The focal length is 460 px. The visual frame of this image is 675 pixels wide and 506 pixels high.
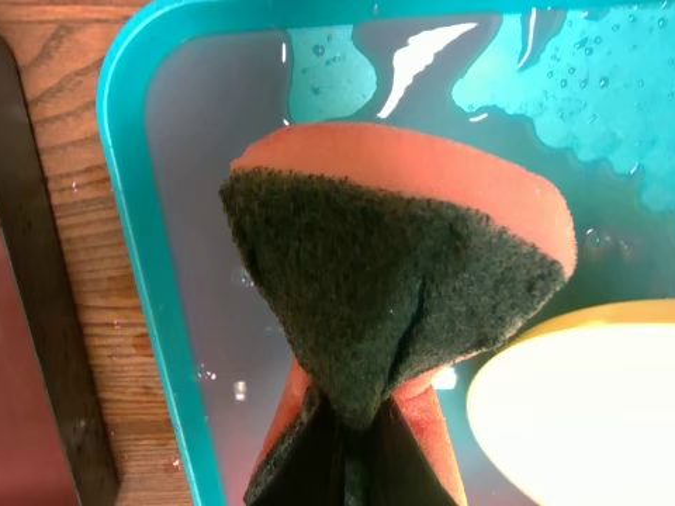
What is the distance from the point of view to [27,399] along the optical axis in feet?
0.78

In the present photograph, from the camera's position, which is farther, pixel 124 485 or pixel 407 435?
pixel 124 485

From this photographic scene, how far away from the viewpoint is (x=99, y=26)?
0.18m

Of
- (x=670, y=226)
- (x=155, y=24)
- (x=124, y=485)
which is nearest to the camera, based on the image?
(x=155, y=24)

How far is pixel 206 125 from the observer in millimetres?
195

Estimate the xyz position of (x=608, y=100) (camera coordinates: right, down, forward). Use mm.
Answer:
(118, -67, 194)

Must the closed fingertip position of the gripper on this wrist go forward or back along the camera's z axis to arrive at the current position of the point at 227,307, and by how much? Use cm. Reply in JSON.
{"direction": "forward", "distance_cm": 12.8}

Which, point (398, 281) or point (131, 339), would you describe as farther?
point (131, 339)

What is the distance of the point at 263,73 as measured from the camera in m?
0.19

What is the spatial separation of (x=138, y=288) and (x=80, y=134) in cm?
7.0

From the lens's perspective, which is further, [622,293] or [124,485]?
[124,485]

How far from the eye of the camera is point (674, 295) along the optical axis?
8.89 inches

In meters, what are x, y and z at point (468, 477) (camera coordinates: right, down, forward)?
(0.076, 0.130, 0.261)

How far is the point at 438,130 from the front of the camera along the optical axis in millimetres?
197

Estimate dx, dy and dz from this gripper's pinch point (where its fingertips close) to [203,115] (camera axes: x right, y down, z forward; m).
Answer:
(-0.059, -0.092, 0.099)

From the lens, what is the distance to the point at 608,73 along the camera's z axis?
7.50 inches

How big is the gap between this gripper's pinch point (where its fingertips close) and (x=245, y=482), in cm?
19.7

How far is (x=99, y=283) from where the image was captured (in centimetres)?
22.0

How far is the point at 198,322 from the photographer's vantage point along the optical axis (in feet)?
0.74

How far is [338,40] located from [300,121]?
0.118 ft

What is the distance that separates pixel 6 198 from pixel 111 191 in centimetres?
3.9

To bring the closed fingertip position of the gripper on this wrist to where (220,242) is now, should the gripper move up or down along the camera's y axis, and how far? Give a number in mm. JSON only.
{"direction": "up", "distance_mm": 39}

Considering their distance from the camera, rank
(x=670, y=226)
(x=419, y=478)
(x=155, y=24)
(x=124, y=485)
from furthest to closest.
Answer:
(x=124, y=485) > (x=670, y=226) > (x=155, y=24) > (x=419, y=478)

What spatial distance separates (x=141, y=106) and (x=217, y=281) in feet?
0.27

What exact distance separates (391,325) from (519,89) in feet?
0.55

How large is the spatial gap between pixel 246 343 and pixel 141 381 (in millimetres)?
60

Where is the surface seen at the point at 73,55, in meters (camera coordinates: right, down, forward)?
(-0.107, -0.080, 0.187)
